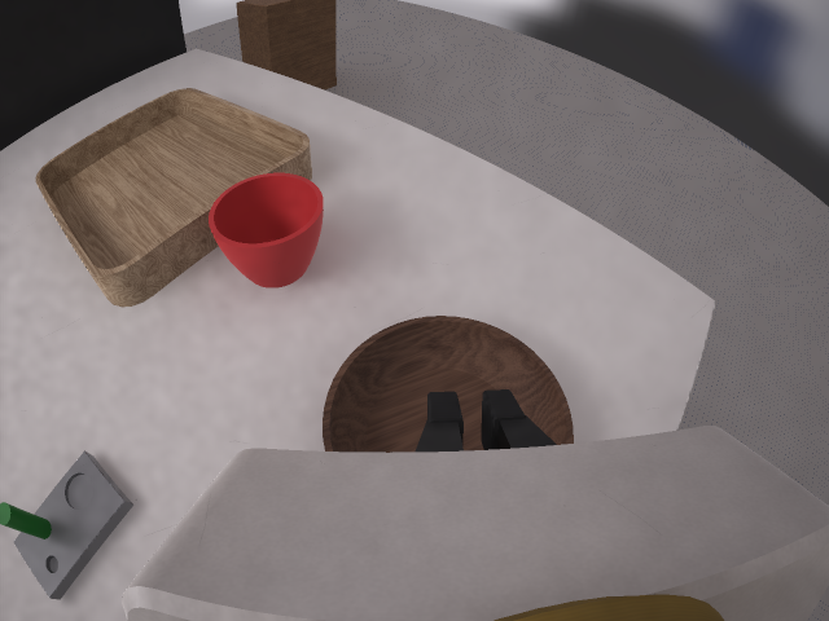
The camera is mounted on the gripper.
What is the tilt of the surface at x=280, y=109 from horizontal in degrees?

0 degrees

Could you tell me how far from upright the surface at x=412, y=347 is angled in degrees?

41 degrees

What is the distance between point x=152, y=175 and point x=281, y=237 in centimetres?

20 cm

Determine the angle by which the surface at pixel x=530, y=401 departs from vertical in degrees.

46 degrees

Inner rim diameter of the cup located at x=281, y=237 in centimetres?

7 cm

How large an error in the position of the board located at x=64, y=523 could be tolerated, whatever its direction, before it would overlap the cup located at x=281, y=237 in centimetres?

16 cm

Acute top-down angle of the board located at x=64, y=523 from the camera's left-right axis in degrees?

59 degrees

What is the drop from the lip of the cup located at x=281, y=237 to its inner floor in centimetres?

5 cm

